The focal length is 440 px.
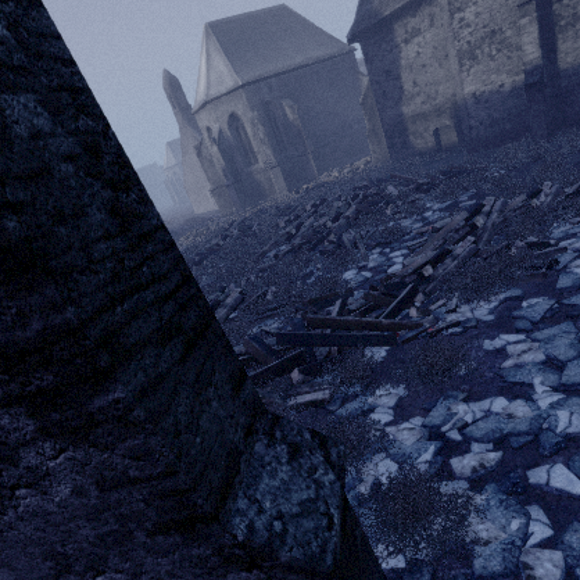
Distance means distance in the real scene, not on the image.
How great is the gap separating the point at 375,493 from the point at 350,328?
3609 millimetres

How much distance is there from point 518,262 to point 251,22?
33158mm

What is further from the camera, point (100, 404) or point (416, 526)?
point (416, 526)

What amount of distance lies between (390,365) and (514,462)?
2.36 meters

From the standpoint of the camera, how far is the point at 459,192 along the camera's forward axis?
569 inches

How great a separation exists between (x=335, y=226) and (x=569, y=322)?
1016 cm

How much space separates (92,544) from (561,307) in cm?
667

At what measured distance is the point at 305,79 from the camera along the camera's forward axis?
3391cm

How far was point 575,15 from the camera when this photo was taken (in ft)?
52.4

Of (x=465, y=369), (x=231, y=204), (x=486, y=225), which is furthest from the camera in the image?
(x=231, y=204)

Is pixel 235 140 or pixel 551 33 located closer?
pixel 551 33

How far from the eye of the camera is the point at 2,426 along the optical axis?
4.07 feet

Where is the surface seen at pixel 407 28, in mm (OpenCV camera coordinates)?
(5715, -12330, 22660)

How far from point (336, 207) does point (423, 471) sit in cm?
1508

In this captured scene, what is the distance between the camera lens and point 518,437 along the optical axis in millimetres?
4171

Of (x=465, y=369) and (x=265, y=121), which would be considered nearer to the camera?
(x=465, y=369)

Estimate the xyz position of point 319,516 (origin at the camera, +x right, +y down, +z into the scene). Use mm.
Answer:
(103, 777, 1428)

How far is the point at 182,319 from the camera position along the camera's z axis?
1.49 m

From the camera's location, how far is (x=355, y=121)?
36.2 meters

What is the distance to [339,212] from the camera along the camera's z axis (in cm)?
1600

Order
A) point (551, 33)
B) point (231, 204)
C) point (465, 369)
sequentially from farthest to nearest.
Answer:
point (231, 204) → point (551, 33) → point (465, 369)

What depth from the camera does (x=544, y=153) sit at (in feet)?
49.6

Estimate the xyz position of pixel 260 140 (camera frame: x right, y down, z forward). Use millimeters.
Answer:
(-1890, -9884, 31844)
